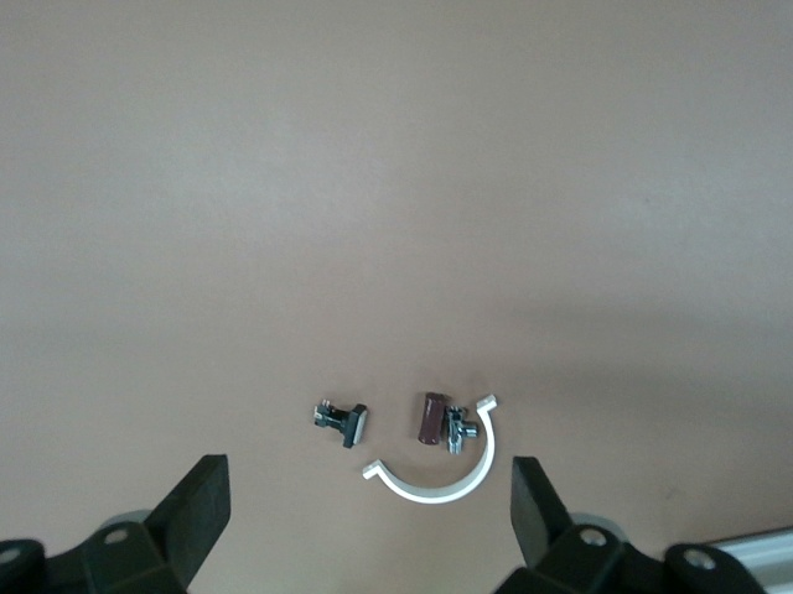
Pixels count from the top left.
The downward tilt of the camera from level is 82 degrees.
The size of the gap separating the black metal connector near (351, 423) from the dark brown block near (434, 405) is 7.0 cm.
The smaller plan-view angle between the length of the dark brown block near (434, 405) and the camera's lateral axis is 82 degrees.
